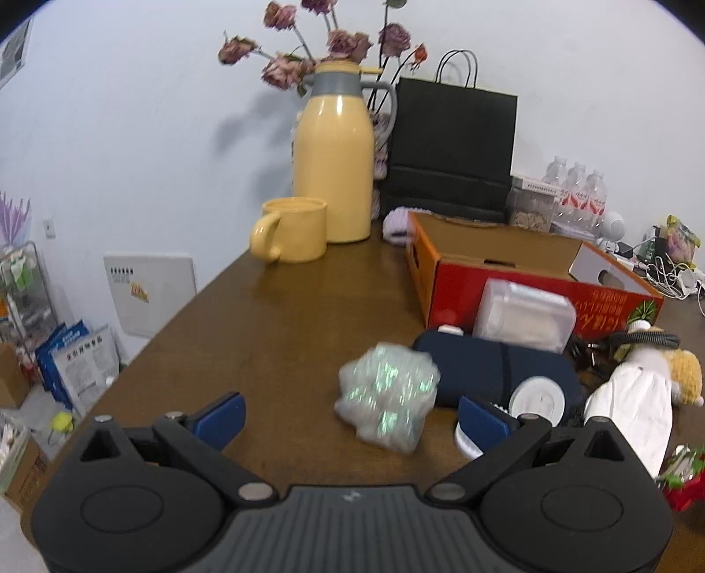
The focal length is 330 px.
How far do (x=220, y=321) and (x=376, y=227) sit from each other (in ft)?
1.327

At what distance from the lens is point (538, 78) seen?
1.739 ft

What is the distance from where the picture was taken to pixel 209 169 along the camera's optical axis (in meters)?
0.747

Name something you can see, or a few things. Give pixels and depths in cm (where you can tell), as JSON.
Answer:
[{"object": "white jar lid", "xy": [536, 399], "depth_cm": 18.7}, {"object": "open red cardboard box", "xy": [522, 278], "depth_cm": 26.9}, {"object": "yellow thermos", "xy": [334, 159], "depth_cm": 46.0}, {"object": "shiny crumpled plastic ball", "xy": [388, 396], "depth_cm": 16.9}, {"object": "dark blue pouch", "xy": [493, 366], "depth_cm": 21.8}, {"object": "clear plastic container", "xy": [525, 315]}]

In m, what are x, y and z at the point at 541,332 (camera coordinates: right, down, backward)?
(0.160, 0.012, -0.246)

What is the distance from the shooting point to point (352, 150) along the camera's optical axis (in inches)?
18.15

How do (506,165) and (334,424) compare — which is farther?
(506,165)

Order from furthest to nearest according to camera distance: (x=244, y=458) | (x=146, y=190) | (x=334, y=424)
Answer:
(x=146, y=190) > (x=334, y=424) > (x=244, y=458)

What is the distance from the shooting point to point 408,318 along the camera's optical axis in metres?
0.332

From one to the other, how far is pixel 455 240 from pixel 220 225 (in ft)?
2.093

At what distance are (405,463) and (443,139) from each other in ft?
1.983

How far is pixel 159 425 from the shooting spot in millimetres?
83

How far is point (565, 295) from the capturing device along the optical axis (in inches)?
10.86

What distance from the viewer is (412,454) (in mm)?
188

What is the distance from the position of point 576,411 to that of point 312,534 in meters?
0.224

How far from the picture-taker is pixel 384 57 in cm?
45.7

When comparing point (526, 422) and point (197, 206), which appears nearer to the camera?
point (526, 422)

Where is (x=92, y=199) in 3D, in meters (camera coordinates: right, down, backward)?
(-0.899, -0.408, -0.807)
